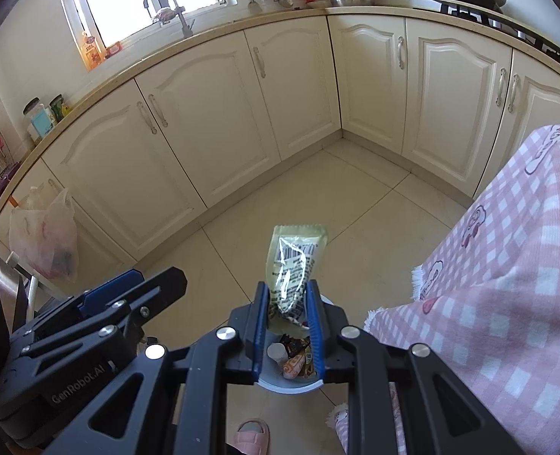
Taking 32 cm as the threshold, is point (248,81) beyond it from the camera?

yes

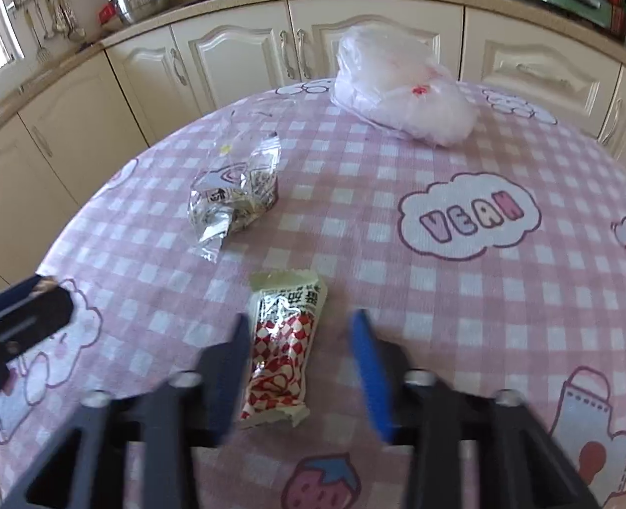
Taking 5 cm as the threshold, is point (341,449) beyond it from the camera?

yes

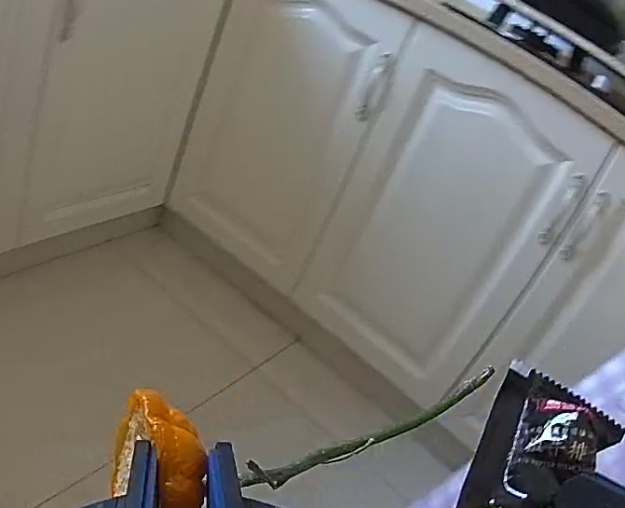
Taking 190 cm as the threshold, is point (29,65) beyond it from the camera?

no

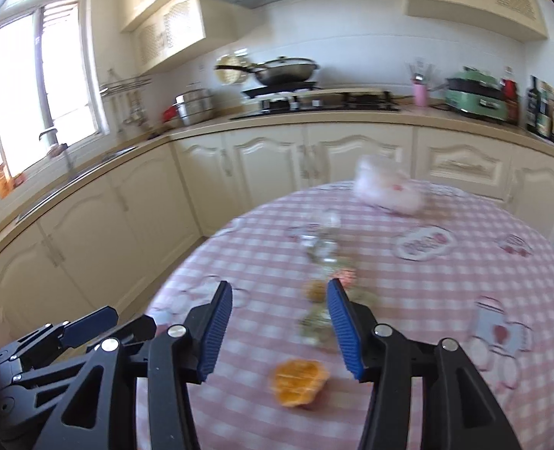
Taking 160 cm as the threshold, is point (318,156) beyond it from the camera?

no

